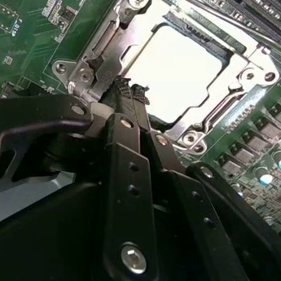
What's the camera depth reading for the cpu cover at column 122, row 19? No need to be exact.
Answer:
148mm
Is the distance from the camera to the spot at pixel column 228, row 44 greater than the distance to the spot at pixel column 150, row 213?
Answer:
yes
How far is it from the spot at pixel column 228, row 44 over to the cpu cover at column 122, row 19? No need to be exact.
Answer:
54mm
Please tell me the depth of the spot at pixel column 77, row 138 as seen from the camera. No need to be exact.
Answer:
105mm
